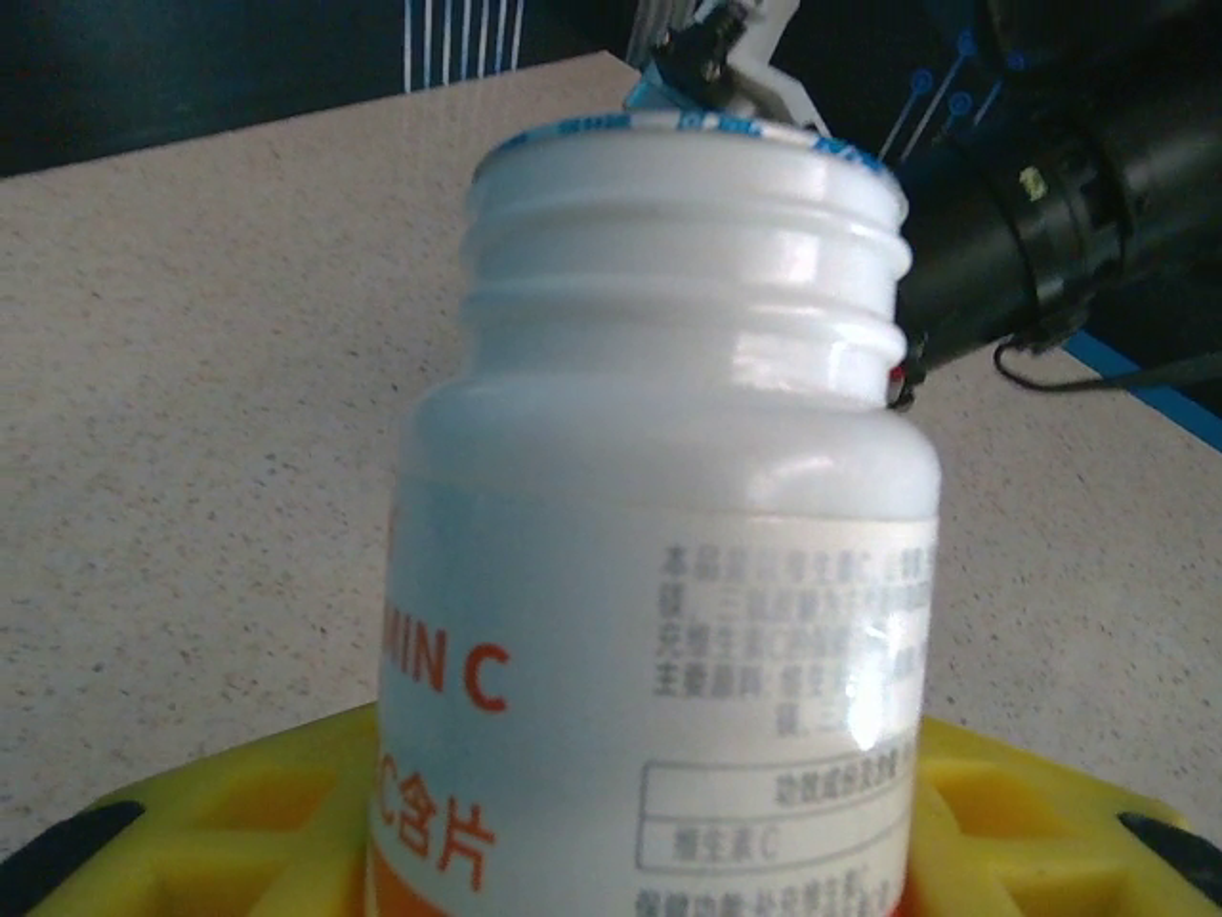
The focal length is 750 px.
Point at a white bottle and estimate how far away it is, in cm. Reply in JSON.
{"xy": [663, 524], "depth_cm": 4.8}
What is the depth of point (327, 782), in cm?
6.8
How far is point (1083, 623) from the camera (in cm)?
38.9
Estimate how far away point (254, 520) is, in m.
0.32
